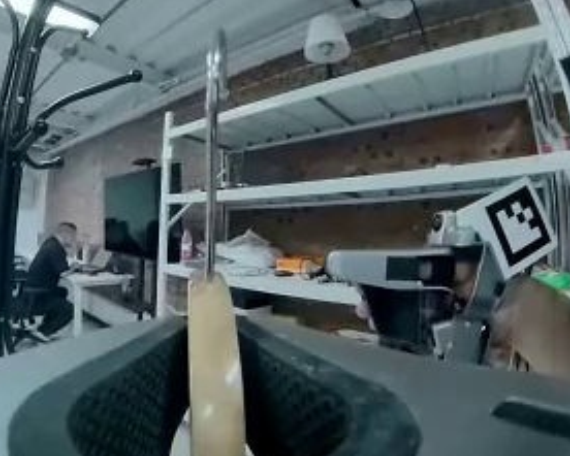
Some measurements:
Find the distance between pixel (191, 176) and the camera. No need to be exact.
roughly 2.6 meters
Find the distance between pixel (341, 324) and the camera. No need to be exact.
roughly 1.8 meters
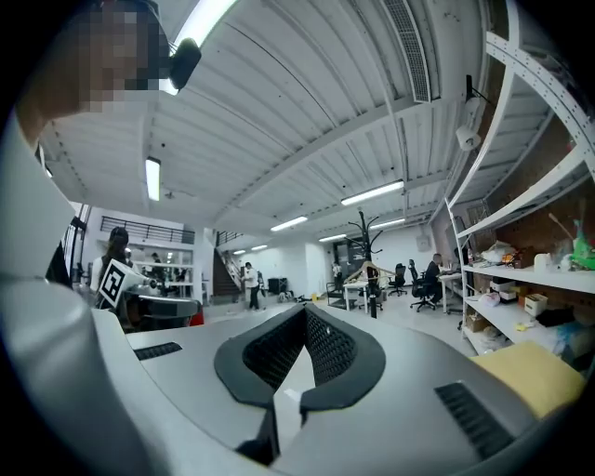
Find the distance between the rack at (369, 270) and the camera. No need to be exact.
roughly 1.1 meters
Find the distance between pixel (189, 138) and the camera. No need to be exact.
roughly 1.3 meters
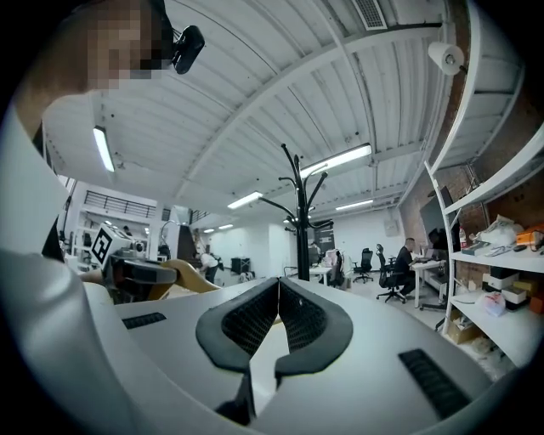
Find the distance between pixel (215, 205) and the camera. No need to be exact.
roughly 4.2 meters
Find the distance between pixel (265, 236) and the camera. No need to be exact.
roughly 4.6 meters
